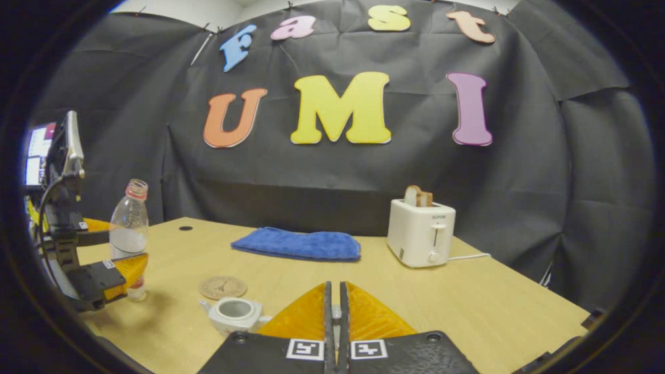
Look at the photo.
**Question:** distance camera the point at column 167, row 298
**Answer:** Roughly 25.0 cm

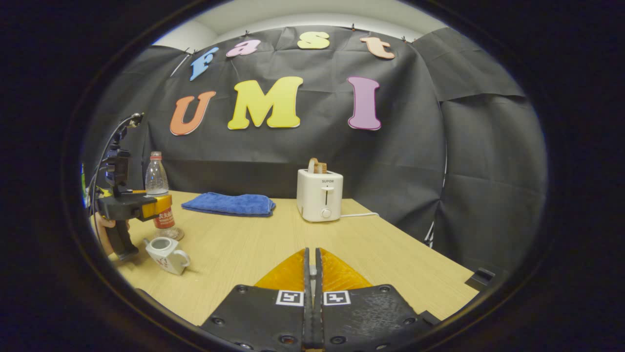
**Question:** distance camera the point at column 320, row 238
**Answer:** Roughly 40.1 cm

